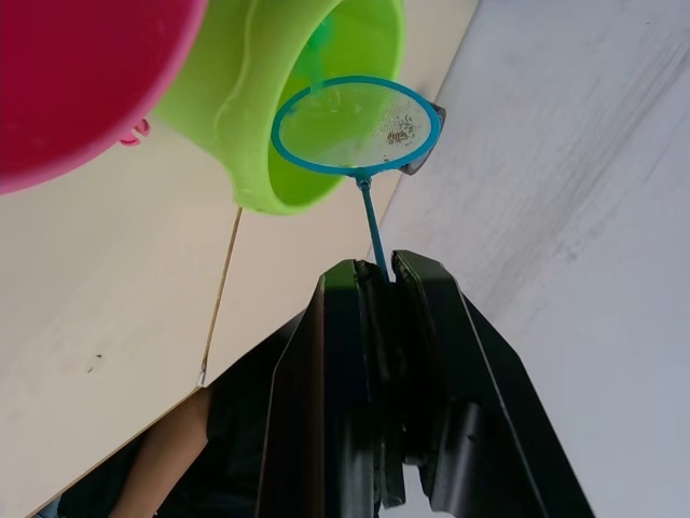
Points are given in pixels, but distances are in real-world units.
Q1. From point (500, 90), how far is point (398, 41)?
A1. 39.0 cm

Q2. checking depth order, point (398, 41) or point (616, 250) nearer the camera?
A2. point (398, 41)

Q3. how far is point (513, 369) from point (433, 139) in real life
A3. 14.2 cm

